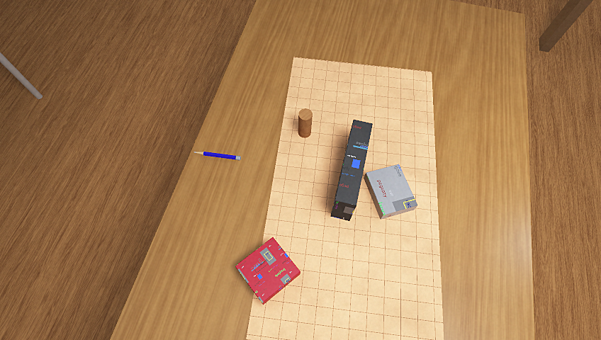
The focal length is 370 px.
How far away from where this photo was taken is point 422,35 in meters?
0.954

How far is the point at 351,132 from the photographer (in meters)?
0.714

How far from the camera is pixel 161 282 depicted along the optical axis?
26.49 inches

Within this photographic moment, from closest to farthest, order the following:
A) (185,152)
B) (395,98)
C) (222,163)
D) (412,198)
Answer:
(412,198), (222,163), (395,98), (185,152)

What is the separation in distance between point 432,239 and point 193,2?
193.4 centimetres

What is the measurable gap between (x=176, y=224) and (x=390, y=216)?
0.419m

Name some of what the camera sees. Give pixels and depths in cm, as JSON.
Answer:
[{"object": "box", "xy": [390, 191], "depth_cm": 72.7}, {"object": "pencil", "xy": [219, 155], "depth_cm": 77.9}]

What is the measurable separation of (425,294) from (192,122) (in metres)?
1.362

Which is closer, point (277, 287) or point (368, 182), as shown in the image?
point (277, 287)

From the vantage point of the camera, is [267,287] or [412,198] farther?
[412,198]

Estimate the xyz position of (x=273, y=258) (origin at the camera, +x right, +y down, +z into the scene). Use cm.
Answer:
(-4.9, 15.9, 66.5)

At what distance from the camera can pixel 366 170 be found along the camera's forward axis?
30.62 inches

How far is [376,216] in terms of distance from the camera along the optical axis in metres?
0.734

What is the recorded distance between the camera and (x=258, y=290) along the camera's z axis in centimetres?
64.0

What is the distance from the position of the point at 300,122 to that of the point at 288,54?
0.797 ft

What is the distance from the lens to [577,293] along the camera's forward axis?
1.426 metres

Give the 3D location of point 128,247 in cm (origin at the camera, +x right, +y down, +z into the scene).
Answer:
(-68.1, 30.7, 146.9)

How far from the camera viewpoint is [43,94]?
5.853ft
